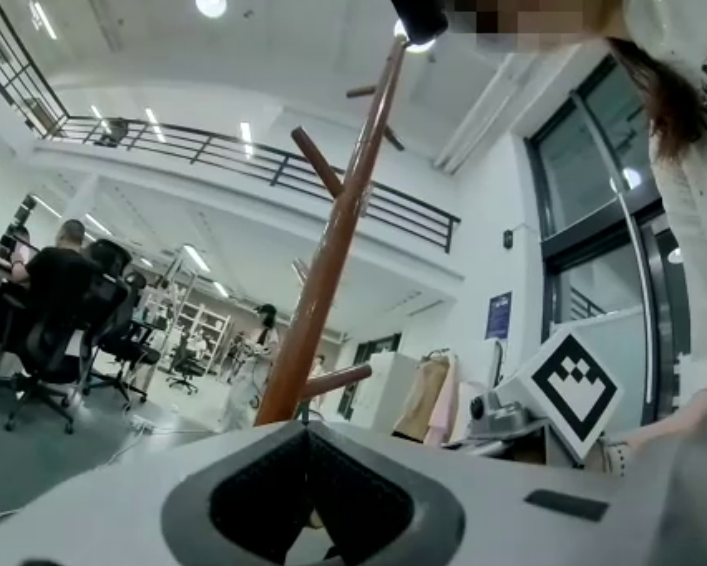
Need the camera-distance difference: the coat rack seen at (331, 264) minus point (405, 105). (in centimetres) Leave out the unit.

-356

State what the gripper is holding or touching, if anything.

The gripper doesn't clearly appear to be holding anything, though a brown pole with pegs stands just beyond it.

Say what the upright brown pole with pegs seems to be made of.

It seems to be made of glossy, varnished wood.

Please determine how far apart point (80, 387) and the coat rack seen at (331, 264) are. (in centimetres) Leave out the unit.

275

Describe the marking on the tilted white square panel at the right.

It has a black diamond-shaped outline with a blocky black-and-white pattern inside, like a visual tracking marker.

